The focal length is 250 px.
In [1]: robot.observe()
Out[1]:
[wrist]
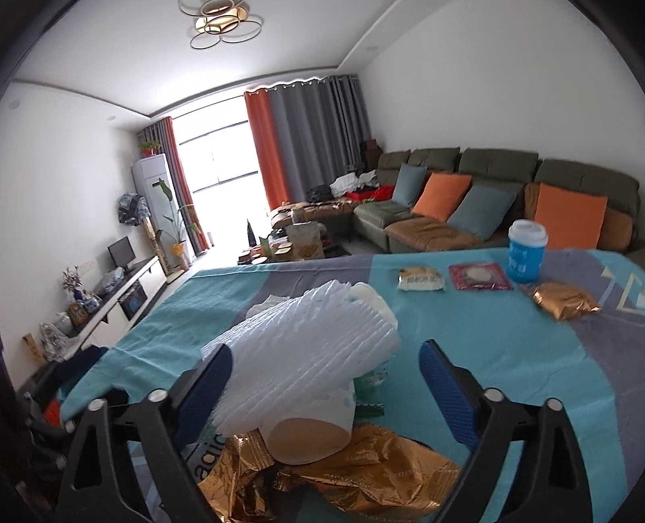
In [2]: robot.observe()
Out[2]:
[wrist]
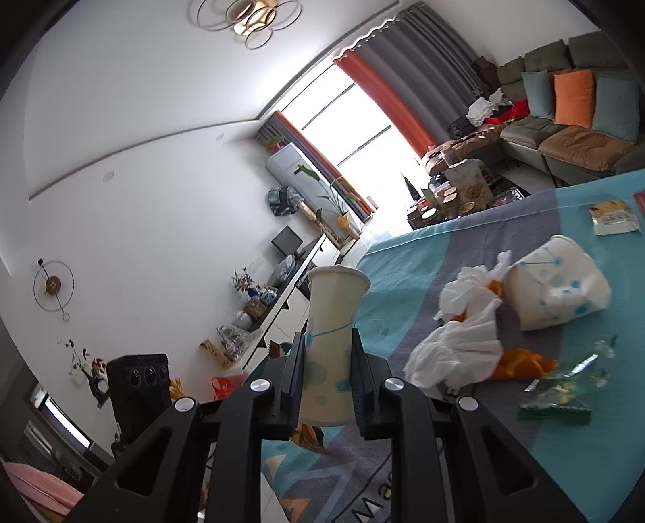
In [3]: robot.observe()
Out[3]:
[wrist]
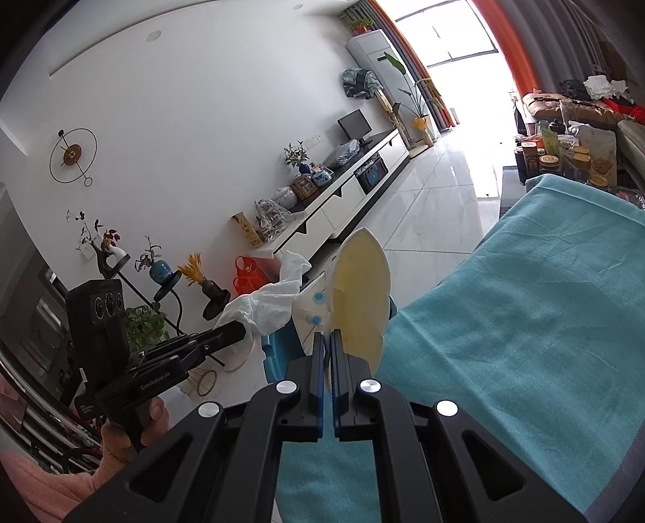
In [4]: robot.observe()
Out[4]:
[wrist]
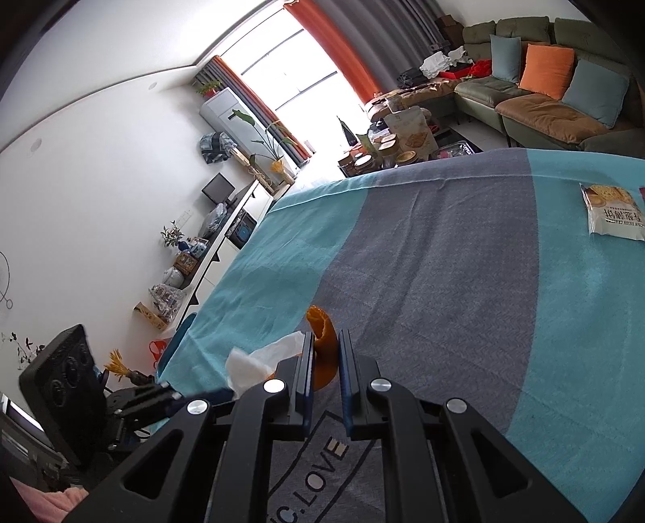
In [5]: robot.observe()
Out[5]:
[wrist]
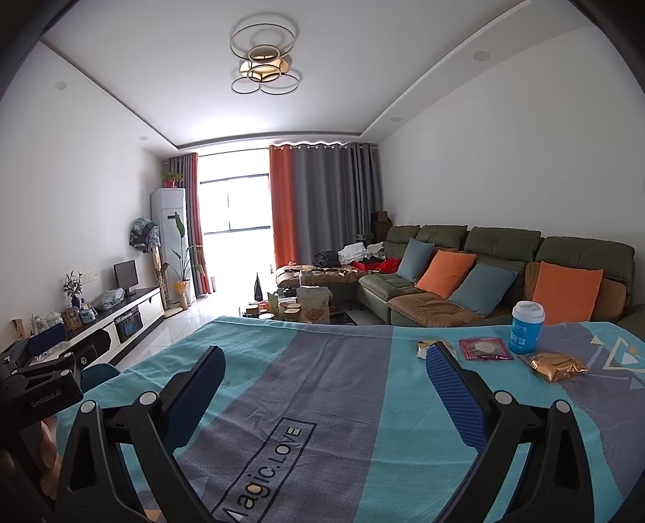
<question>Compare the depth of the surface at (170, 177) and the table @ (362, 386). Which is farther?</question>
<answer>The surface at (170, 177).</answer>
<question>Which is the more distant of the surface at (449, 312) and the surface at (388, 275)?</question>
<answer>The surface at (388, 275).</answer>
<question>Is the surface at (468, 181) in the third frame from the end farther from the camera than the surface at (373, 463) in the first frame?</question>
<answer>Yep.</answer>
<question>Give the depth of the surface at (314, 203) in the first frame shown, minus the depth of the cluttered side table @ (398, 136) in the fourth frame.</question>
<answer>190.1cm.</answer>
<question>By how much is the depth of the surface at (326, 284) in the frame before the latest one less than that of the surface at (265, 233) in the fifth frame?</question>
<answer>364.4cm.</answer>
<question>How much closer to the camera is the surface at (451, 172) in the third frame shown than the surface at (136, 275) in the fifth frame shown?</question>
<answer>52.2cm.</answer>
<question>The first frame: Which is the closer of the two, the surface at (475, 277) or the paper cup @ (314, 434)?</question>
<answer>The paper cup @ (314, 434).</answer>
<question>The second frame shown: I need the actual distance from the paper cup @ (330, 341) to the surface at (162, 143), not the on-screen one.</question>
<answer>307.8cm.</answer>
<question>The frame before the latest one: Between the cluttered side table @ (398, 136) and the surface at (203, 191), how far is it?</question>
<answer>229.4cm.</answer>
